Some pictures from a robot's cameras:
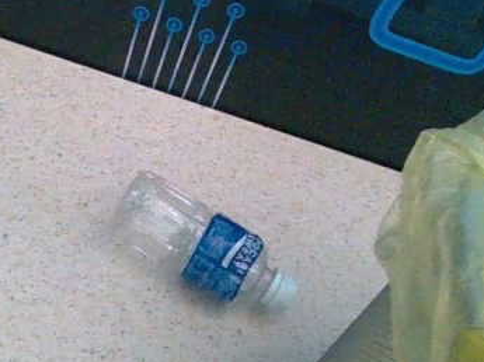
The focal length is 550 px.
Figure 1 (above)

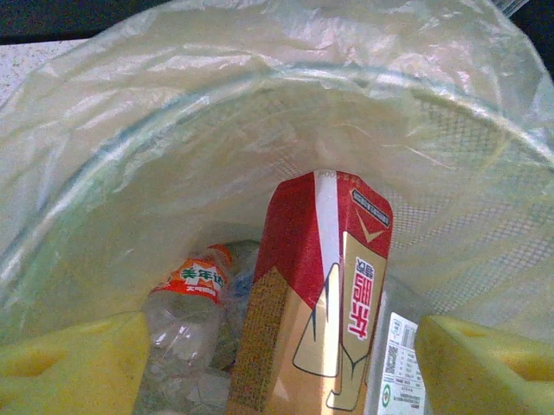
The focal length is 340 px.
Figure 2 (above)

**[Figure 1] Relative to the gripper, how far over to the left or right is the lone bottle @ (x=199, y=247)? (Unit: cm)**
right: 1.9 cm

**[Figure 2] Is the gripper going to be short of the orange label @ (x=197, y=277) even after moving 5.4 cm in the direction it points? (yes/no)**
yes

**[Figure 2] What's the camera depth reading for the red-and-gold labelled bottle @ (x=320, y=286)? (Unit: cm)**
15.8 cm

